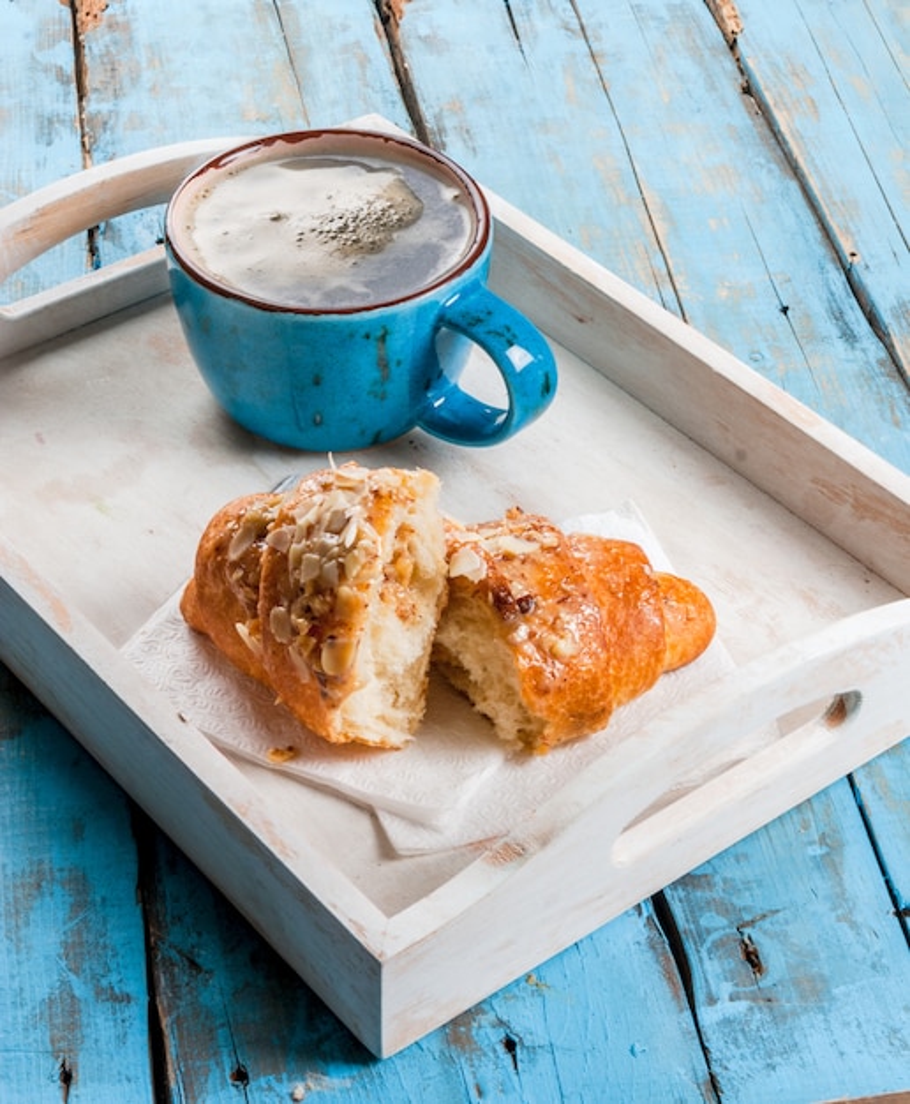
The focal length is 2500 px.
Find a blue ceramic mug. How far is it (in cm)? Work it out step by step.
Location: (350, 295)
Endpoints: (177, 193), (544, 408)
Size in pixels = sqrt((544 - 177)^2 + (408 - 193)^2) = 425 px
Actual size: about 13.2 cm
Distance = focal length * actual size / size in pixels = 2500 * 13.2 / 425 = 77.6 cm
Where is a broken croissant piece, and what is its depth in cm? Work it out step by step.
Location: (328, 598)
Endpoints: (297, 485), (378, 746)
Size in pixels = sqrt((378 - 297)^2 + (746 - 485)^2) = 273 px
Actual size: about 7.5 cm
Distance = focal length * actual size / size in pixels = 2500 * 7.5 / 273 = 68.7 cm
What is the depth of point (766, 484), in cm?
79.7
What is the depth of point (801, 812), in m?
0.73
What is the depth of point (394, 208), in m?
0.79
